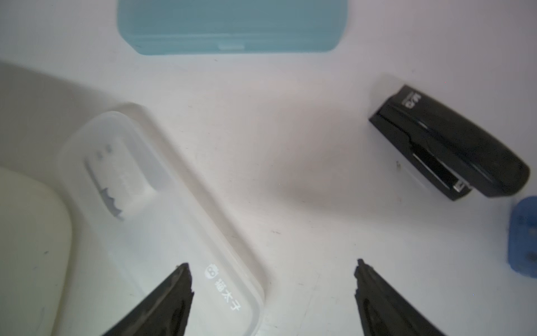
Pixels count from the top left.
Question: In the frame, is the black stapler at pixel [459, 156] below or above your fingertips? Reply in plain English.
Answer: The black stapler at pixel [459, 156] appears above the fingertips in the frame.

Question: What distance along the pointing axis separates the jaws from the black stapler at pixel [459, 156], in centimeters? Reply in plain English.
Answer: Along the tool axis, the black stapler at pixel [459, 156] sits beyond the tool tip by 6.8 cm.

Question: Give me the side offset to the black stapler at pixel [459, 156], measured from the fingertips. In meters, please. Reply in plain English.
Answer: For the fingers to line up with the black stapler at pixel [459, 156], the hand should shift 0.142 m right.

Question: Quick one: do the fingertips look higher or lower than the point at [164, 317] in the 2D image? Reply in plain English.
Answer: The fingertips are higher in the 2D image.

